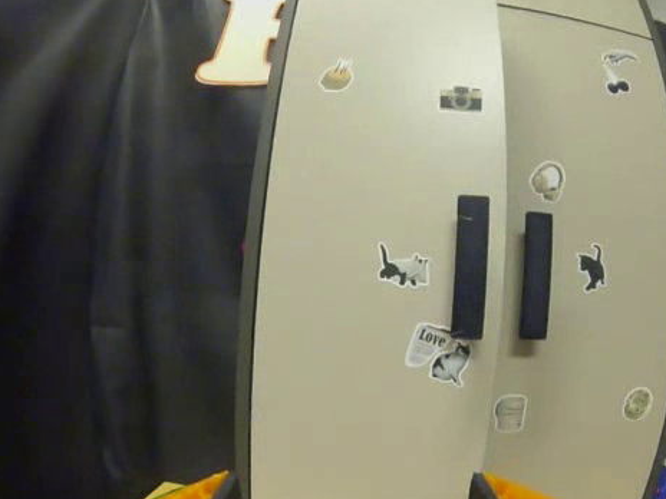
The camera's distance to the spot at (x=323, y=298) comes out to 444 millimeters.
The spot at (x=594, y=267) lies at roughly 455 millimeters from the camera.
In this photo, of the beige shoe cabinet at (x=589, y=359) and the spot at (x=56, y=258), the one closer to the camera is the beige shoe cabinet at (x=589, y=359).
